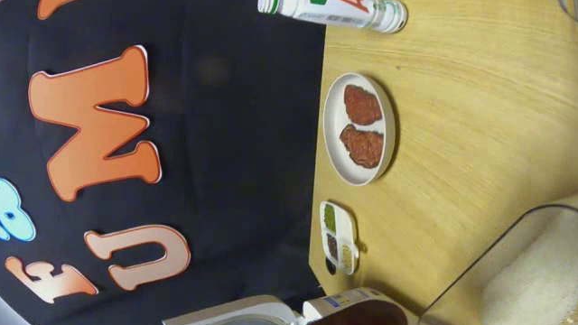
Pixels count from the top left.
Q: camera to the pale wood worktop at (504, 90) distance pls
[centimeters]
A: 22.5 cm
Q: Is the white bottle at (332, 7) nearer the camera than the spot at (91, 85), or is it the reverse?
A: the white bottle at (332, 7)
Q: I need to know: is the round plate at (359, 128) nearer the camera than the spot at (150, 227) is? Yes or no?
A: yes
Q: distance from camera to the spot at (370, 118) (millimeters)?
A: 444 mm
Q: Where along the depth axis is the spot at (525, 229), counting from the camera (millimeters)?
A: 212 mm
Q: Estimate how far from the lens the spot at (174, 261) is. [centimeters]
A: 77.4 cm
